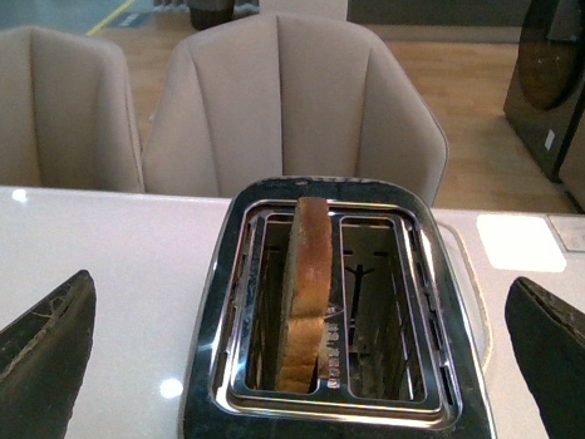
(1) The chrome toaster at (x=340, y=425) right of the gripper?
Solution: yes
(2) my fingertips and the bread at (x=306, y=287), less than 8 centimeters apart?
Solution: no
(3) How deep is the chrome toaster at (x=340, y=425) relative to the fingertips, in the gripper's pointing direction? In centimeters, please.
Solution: 7 centimeters
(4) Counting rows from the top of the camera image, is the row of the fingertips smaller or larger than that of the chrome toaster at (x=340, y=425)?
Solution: smaller
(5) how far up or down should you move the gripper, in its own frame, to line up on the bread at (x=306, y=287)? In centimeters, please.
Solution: down by 11 centimeters
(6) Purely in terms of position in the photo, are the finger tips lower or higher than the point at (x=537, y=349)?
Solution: higher
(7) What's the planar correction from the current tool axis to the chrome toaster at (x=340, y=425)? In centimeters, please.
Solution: right by 3 centimeters / down by 14 centimeters
